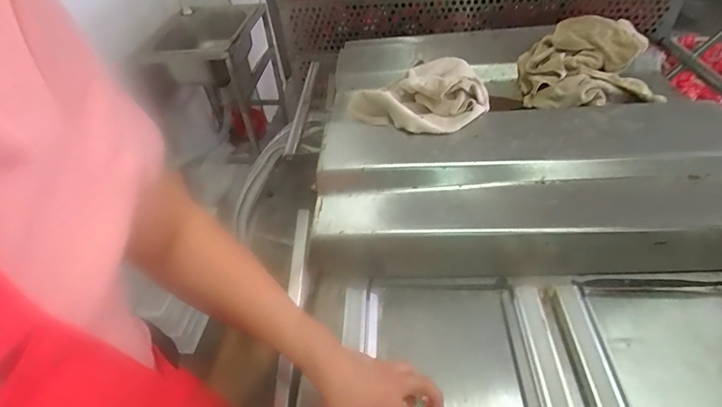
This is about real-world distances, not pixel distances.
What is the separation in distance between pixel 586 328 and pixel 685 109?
0.390m

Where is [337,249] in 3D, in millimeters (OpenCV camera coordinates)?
(-37, 73, 624)

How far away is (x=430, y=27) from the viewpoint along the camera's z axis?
1.196 m

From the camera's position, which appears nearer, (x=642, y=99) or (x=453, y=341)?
(x=453, y=341)

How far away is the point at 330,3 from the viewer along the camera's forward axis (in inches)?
46.62

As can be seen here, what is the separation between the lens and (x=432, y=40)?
3.450 ft

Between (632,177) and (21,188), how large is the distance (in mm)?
662

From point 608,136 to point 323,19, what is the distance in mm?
900

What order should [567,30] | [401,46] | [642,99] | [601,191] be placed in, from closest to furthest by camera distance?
1. [601,191]
2. [642,99]
3. [567,30]
4. [401,46]

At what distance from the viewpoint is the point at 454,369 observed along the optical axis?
60.0 cm

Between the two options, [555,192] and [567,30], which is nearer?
[555,192]

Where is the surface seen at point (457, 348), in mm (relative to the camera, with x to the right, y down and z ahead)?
(144, 216, 595)

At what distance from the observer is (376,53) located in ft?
3.242

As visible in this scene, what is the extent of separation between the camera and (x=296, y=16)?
121.5 cm

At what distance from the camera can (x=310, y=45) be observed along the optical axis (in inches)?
50.45

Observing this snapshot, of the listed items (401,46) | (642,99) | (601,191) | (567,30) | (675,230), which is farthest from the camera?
(401,46)

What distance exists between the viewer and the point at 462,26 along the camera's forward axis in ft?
3.979

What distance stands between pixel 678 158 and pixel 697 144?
0.126ft

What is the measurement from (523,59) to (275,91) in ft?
5.355

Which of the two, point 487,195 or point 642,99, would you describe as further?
point 642,99

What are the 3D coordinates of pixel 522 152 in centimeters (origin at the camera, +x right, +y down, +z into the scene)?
(24.7, -7.9, 61.1)

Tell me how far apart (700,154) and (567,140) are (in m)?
0.173

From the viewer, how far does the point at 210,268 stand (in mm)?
375
